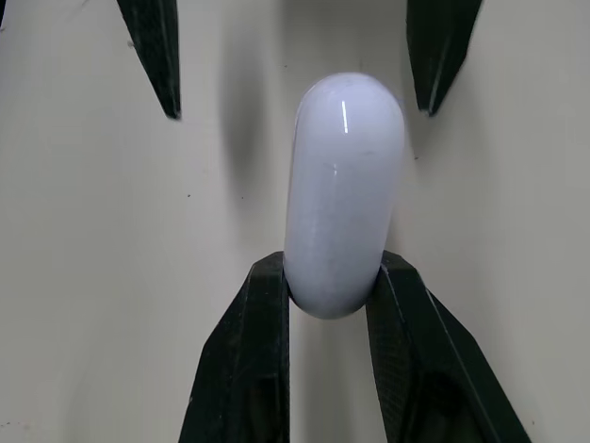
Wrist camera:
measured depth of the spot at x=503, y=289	5.2 inches.
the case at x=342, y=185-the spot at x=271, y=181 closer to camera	The case at x=342, y=185.
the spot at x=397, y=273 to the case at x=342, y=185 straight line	0.9 inches.
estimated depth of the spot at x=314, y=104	2.7 inches.
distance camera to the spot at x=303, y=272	3.0 inches.
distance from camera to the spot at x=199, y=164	6.0 inches.
